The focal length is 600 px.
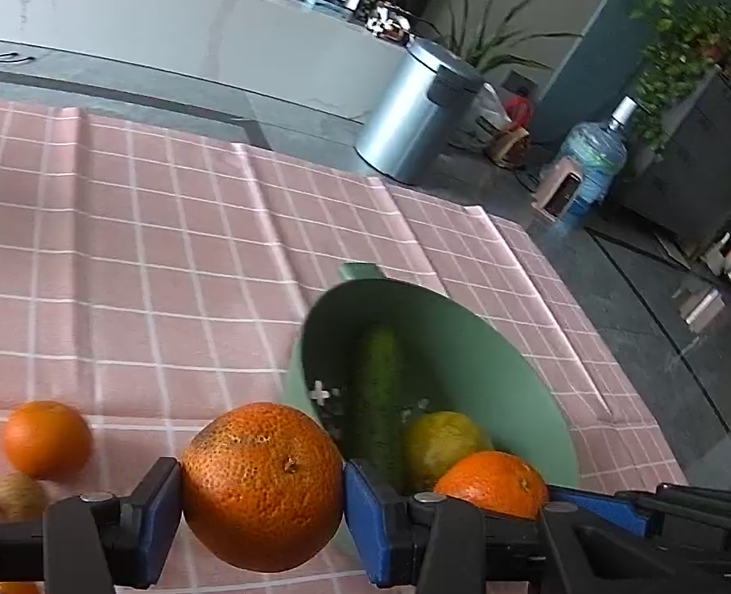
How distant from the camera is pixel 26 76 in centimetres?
123.3

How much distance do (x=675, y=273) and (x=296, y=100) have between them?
90.36 inches

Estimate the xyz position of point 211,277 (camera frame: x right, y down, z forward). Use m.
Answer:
(-0.111, -0.014, 0.425)

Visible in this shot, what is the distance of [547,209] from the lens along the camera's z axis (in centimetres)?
228.0

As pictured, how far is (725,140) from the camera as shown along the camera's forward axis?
2686 millimetres

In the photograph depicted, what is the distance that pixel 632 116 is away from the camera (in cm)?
241.9

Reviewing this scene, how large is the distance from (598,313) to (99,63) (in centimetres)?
171.2

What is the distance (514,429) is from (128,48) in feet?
5.040

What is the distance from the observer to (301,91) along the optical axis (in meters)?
1.815

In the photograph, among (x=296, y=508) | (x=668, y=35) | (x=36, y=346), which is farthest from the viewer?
(x=668, y=35)

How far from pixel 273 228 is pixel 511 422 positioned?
25.2 cm

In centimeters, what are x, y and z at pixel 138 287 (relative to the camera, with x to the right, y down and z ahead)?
(-15.0, -0.7, 37.9)

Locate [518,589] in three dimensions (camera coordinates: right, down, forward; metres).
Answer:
(0.108, 0.191, 0.359)

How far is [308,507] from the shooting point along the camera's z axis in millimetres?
132

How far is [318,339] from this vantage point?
1.144 feet

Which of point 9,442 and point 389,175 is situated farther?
point 389,175

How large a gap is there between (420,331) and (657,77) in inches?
105.41

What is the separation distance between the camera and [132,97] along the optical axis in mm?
1387

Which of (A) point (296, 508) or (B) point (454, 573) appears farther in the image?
(A) point (296, 508)

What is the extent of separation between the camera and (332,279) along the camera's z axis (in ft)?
1.634

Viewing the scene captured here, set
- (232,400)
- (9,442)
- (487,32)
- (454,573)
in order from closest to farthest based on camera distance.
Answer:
(454,573), (9,442), (232,400), (487,32)

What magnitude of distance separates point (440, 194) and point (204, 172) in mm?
1429
